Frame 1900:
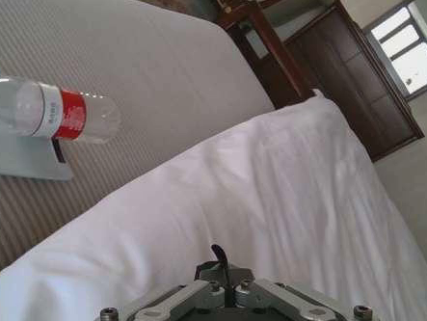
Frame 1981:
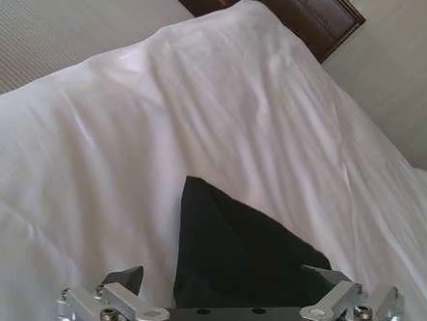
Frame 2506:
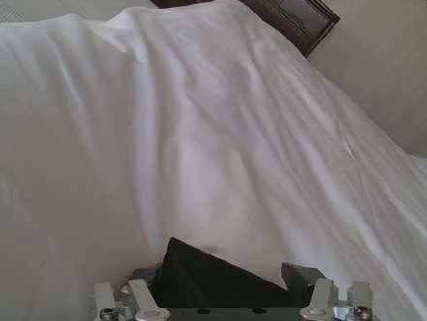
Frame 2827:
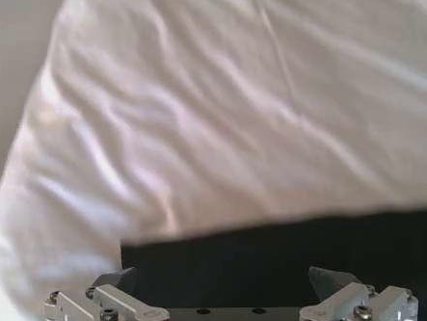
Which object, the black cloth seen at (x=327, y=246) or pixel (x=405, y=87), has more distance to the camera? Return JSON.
{"value": "pixel (x=405, y=87)"}

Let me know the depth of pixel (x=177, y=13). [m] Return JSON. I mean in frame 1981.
{"value_m": 1.33}

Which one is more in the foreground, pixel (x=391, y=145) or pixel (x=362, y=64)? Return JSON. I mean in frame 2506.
{"value": "pixel (x=391, y=145)"}

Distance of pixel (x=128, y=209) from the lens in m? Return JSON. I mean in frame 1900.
{"value_m": 0.29}

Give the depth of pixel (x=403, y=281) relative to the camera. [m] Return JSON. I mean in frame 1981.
{"value_m": 0.57}

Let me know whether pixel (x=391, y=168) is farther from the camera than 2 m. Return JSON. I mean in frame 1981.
{"value": false}

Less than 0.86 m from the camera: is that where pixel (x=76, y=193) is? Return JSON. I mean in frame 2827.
{"value": true}

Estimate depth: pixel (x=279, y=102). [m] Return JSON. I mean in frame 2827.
{"value_m": 0.58}

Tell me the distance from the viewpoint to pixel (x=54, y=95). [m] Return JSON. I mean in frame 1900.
{"value_m": 0.43}

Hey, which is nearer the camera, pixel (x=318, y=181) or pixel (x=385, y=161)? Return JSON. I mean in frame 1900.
{"value": "pixel (x=318, y=181)"}

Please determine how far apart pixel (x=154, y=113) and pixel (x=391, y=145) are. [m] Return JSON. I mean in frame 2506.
{"value_m": 1.07}

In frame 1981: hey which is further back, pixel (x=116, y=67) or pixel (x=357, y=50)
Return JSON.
{"value": "pixel (x=357, y=50)"}

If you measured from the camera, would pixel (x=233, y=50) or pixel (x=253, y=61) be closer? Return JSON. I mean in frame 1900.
{"value": "pixel (x=233, y=50)"}

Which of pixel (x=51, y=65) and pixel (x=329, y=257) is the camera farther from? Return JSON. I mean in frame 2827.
{"value": "pixel (x=51, y=65)"}

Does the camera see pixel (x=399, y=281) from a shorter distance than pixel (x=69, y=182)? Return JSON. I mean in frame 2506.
{"value": false}

